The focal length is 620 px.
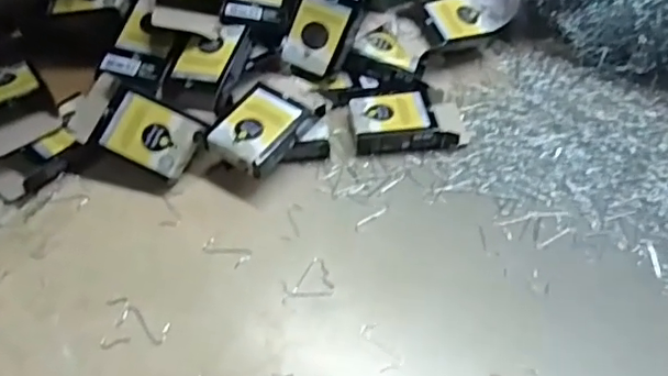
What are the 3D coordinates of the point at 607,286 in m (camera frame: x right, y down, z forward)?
(0.196, 0.071, 0.435)

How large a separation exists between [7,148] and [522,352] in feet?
1.349

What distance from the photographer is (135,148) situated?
0.486 m

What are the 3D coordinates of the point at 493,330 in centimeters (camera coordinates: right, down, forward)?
(10.8, 9.6, 41.4)

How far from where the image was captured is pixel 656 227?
1.534 feet

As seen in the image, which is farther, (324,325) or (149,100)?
(149,100)

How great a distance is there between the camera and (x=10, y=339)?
0.412 meters

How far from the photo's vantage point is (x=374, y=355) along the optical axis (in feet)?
1.321

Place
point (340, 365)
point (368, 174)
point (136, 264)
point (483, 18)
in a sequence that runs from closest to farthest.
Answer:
point (340, 365), point (136, 264), point (368, 174), point (483, 18)

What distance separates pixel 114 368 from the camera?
15.65 inches

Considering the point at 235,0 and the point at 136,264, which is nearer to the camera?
the point at 136,264

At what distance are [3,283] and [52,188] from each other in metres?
0.084

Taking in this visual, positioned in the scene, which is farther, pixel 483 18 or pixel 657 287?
pixel 483 18

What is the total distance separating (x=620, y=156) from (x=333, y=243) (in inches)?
10.33

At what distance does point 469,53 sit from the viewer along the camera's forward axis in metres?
0.610

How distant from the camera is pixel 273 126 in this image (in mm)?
485

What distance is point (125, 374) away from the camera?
39.5 cm

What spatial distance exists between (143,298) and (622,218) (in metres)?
0.362

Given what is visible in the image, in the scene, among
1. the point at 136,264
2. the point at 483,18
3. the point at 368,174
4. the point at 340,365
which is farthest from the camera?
the point at 483,18

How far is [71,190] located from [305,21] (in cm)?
23.7

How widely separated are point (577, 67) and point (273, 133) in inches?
12.51

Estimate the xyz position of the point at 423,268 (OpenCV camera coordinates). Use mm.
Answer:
(65, 59, 448)

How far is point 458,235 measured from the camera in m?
0.468
